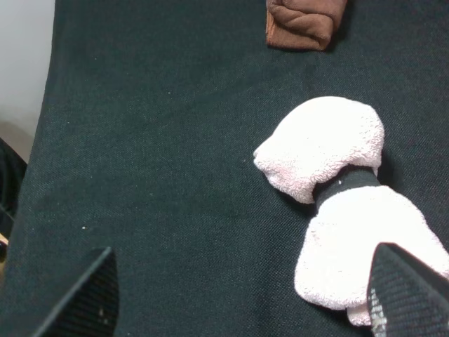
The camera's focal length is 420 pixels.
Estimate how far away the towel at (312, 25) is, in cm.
46.0
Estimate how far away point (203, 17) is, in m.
0.537
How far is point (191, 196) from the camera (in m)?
0.404
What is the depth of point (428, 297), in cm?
8.8
